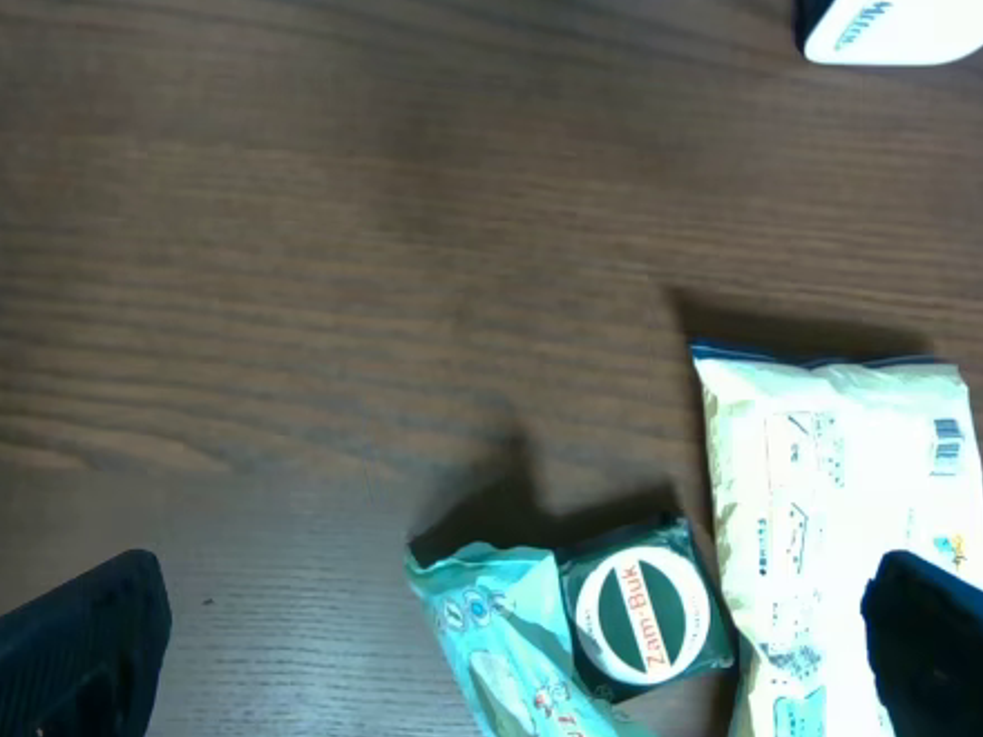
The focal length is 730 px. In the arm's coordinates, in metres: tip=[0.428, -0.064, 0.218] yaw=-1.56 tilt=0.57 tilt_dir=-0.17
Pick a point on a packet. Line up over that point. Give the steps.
Packet: pixel (845, 461)
Spot straight below the gripper: (448, 470)
Gap right in the image ≈ 0.149 m
Gap up in the image ≈ 0.007 m
Image right, in the arm's axes = (cos(yaw), sin(yaw)) = (cos(-1.56), sin(-1.56)) = (0.011, -1.000)
Image up, in the arm's axes = (-sin(yaw), cos(yaw)) = (1.000, 0.011)
Move = gap right × image right + gap up × image up = 0.149 × (0.011, -1.000) + 0.007 × (1.000, 0.011) = (0.009, -0.149) m
New position = tip + move = (0.428, -0.064) + (0.009, -0.149) = (0.437, -0.213) m
Length of the move = √(0.009² + (-0.149)²) = 0.149 m
Lined up before the move (within 0.02 m)? 0.149 ≥ 0.02, so no
